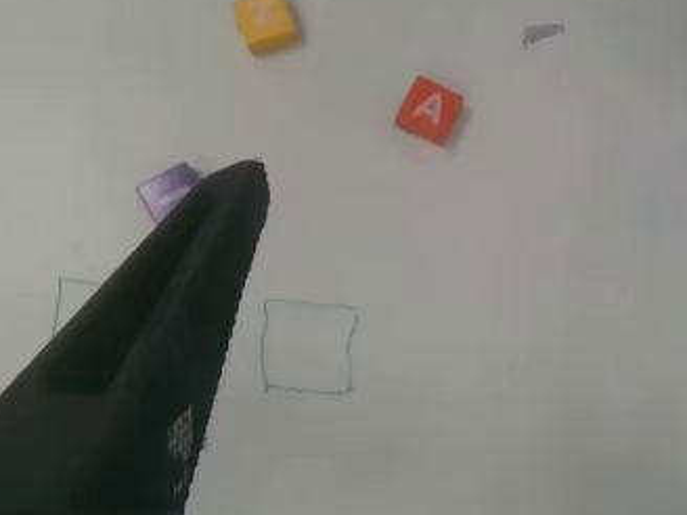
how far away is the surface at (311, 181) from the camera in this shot 0.400 m.
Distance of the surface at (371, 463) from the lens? 0.377 m.
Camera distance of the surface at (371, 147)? 0.401 m.
